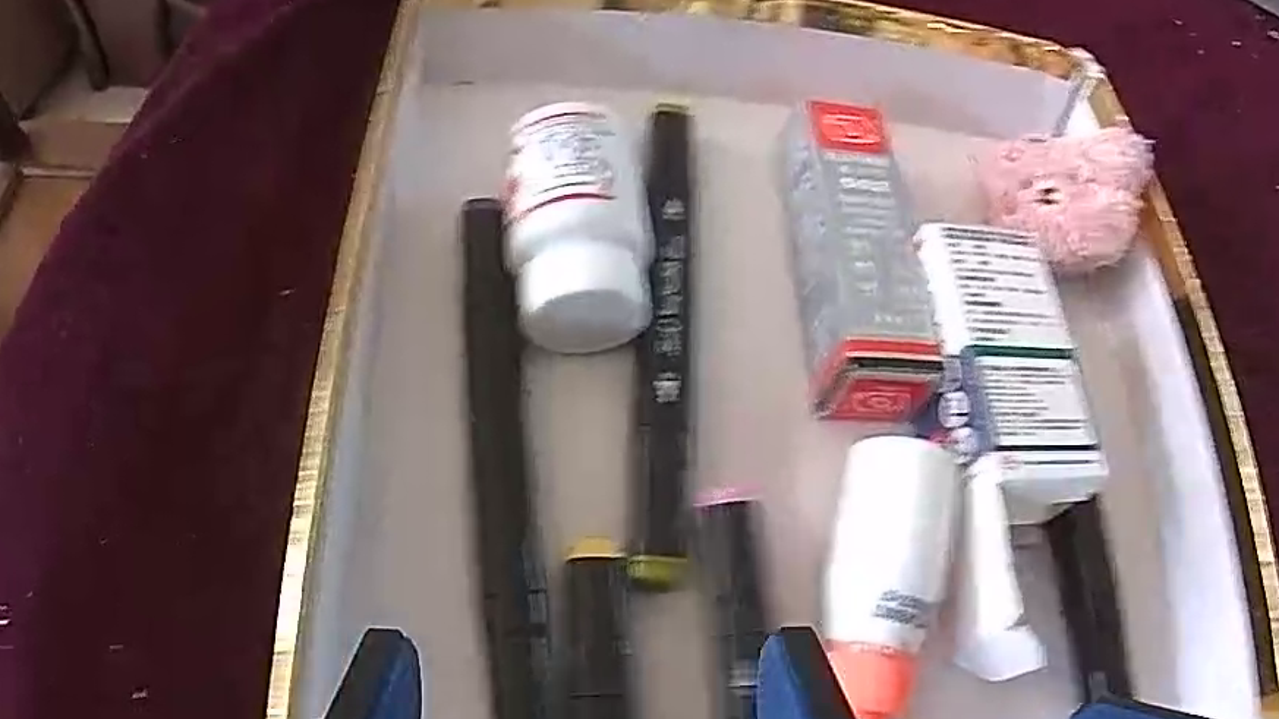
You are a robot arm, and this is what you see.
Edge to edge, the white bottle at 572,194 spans 35 mm.
